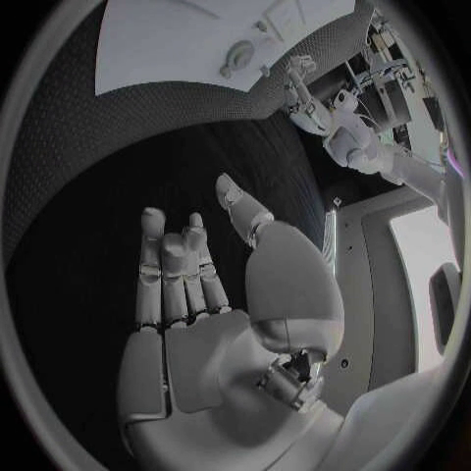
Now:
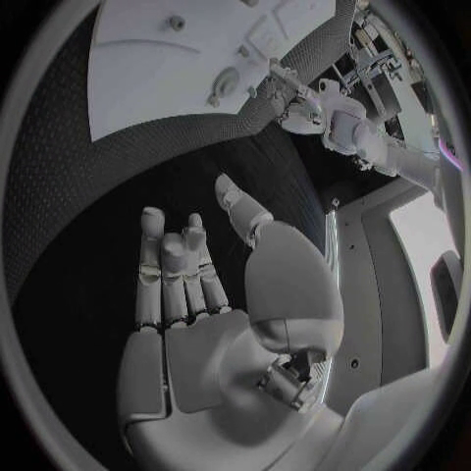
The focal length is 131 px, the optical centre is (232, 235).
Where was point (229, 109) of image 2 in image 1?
[240, 85]
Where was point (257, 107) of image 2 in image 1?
[268, 88]
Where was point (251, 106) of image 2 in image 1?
[262, 86]
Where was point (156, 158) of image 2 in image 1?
[160, 125]
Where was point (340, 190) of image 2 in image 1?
[343, 190]
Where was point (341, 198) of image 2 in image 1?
[343, 198]
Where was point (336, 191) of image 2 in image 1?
[338, 190]
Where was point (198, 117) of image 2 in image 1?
[208, 88]
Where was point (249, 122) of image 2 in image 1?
[258, 104]
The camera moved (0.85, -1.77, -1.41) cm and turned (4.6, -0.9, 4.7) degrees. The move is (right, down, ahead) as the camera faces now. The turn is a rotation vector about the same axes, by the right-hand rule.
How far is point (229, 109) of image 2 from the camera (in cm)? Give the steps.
Match in image 1: (240, 85)
Lens distortion: too large to triangulate
Depth by eye ≈ 30.7 cm
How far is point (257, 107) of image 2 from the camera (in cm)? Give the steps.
Match in image 1: (268, 88)
Lens distortion: too large to triangulate
Depth by eye ≈ 41.3 cm
